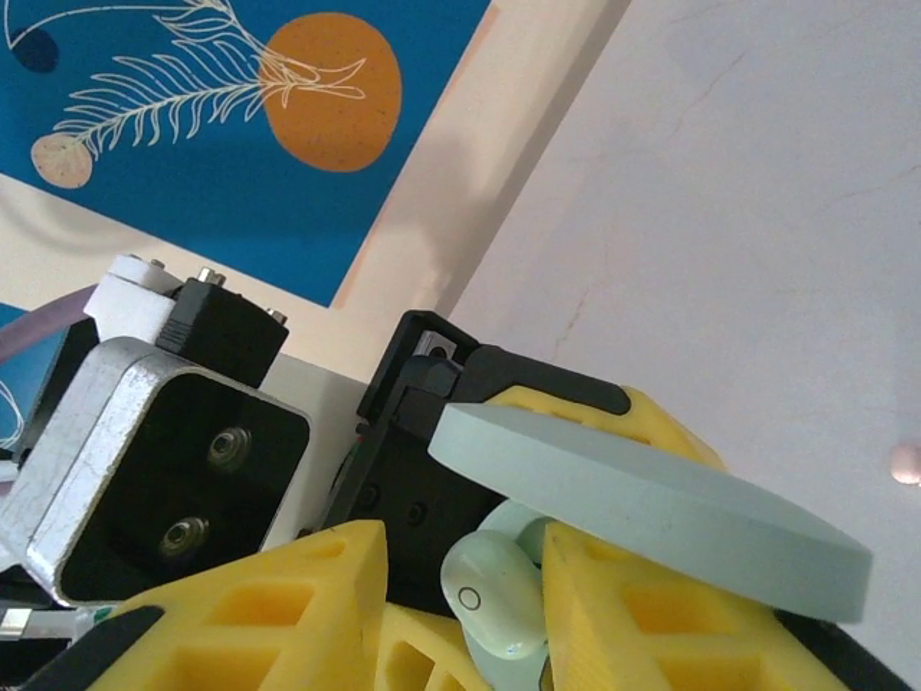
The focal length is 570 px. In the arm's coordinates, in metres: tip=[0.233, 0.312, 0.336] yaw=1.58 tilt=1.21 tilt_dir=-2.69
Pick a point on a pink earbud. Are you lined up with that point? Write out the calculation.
Pink earbud: at (905, 464)
Going straight down, the gripper lands at: (497, 554)
Gap right in the image ≈ 0.012 m
Gap up in the image ≈ 0.089 m
Image right, in the arm's axes = (cos(yaw), sin(yaw)) = (cos(1.58), sin(1.58)) = (-0.009, 1.000)
Image up, in the arm's axes = (-sin(yaw), cos(yaw)) = (-1.000, -0.009)
Move = gap right · image right + gap up · image up = 0.012 · (-0.009, 1.000) + 0.089 · (-1.000, -0.009) = (-0.089, 0.011) m
Target = tip + move = (0.233, 0.312) + (-0.089, 0.011) = (0.144, 0.323) m
Distance to move = √((-0.089)² + 0.011²) = 0.090 m
Lined up (within 0.02 m)? 0.090 ≥ 0.02, so no
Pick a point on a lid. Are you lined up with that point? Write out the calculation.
Lid: at (648, 490)
Going straight down, the gripper lands at: (497, 554)
Gap right in the image ≈ 0.041 m
Gap up in the image ≈ -0.001 m
Image right, in the arm's axes = (cos(yaw), sin(yaw)) = (cos(1.58), sin(1.58)) = (-0.009, 1.000)
Image up, in the arm's axes = (-sin(yaw), cos(yaw)) = (-1.000, -0.009)
Move = gap right · image right + gap up · image up = 0.041 · (-0.009, 1.000) + (-0.001) · (-1.000, -0.009) = (0.001, 0.041) m
Target = tip + move = (0.233, 0.312) + (0.001, 0.041) = (0.234, 0.353) m
Distance to move = √(0.001² + 0.041²) = 0.041 m
Lined up (within 0.02 m)? 0.041 ≥ 0.02, so no
